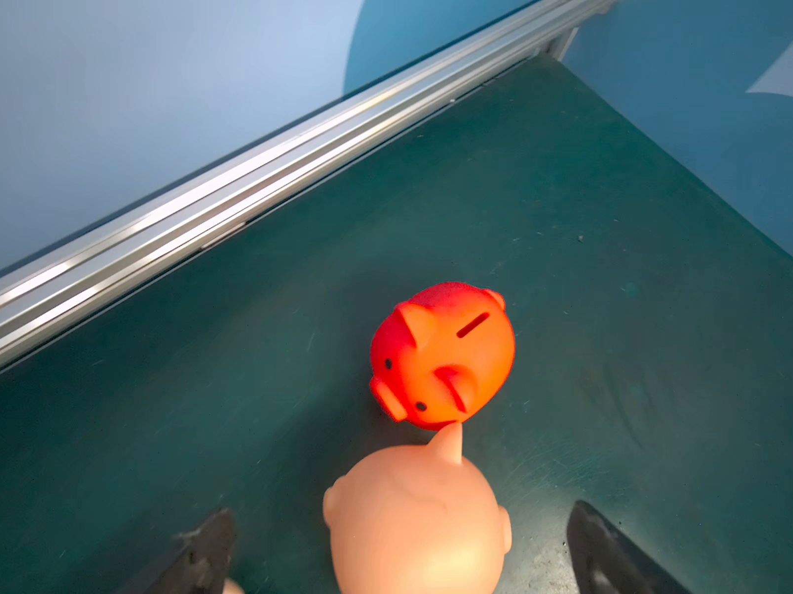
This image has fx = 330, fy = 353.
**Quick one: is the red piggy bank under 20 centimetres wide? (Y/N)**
Y

